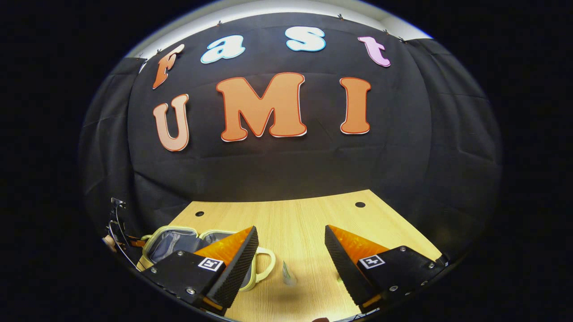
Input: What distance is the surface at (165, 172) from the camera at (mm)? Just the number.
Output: 616
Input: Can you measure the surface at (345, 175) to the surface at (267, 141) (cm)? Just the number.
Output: 43.9
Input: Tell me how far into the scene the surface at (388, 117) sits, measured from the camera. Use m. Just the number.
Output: 0.583
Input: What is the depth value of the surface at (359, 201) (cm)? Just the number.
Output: 65.3
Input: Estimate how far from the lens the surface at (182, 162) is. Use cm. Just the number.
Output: 60.7
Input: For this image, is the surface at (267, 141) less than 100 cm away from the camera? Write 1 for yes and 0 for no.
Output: 1
